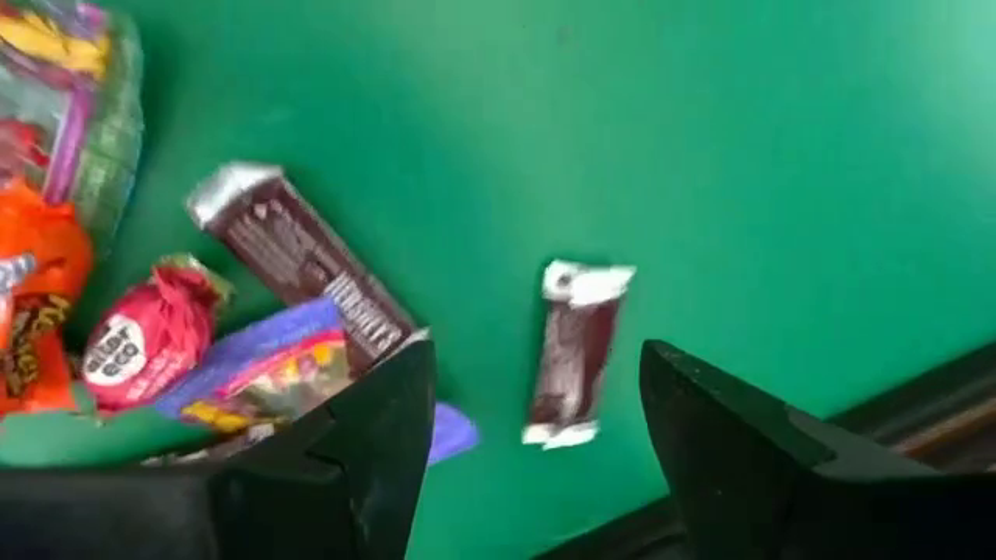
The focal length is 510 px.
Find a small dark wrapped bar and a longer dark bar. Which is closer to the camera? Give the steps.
Small dark wrapped bar: pixel (568, 369), depth ≈ 21.0 cm
Longer dark bar: pixel (304, 266), depth ≈ 16.2 cm
Compare the depths: 16.2 < 21.0
Closer to the camera: longer dark bar
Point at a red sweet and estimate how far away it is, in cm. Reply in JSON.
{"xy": [143, 338], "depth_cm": 14.1}
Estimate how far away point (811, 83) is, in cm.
18.9
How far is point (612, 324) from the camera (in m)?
0.206
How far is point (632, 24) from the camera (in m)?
0.166
